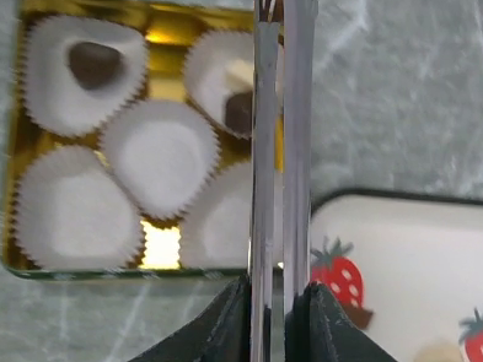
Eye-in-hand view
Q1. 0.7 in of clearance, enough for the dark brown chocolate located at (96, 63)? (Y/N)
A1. N

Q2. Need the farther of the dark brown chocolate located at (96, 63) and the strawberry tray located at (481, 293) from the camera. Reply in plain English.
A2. Given the dark brown chocolate located at (96, 63) and the strawberry tray located at (481, 293), the farther one from the lens is the strawberry tray.

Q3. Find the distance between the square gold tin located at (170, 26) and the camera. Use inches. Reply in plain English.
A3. In camera coordinates, the square gold tin located at (170, 26) has a depth of 12.6 in.

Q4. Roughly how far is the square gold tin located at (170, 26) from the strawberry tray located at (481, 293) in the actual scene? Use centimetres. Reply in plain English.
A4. In the real scene, the square gold tin located at (170, 26) and the strawberry tray located at (481, 293) are separated by 29.7 cm, point to point.

